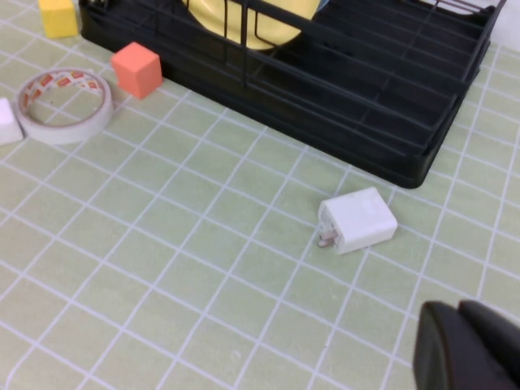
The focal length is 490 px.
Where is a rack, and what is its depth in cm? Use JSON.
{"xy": [341, 82], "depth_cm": 55.3}
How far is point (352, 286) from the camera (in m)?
0.43
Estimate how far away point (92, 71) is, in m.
0.54
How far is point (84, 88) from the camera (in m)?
0.54
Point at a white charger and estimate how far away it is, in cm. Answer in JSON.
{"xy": [357, 221], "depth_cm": 43.8}
